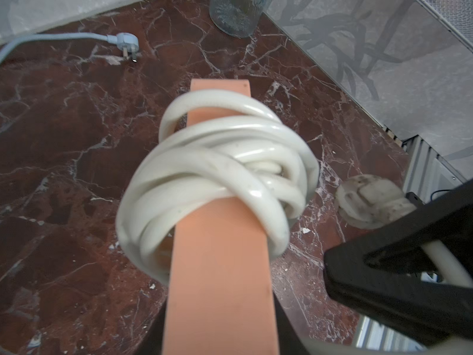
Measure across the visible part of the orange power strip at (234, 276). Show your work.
Actual size ≈ 2.9 cm
Edges: (170, 276), (270, 276)
Size in pixels = 270 − 170 = 100 px
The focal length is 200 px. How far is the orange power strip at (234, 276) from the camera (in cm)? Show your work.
Distance from the camera = focal length × actual size ÷ size in pixels = 200 × 2.9 ÷ 100 = 5.8 cm
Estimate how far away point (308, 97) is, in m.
0.497
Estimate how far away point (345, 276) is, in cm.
8.2
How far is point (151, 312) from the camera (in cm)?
25.3
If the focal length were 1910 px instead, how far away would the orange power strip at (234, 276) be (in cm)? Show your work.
Distance from the camera = focal length × actual size ÷ size in pixels = 1910 × 2.9 ÷ 100 = 55.4 cm
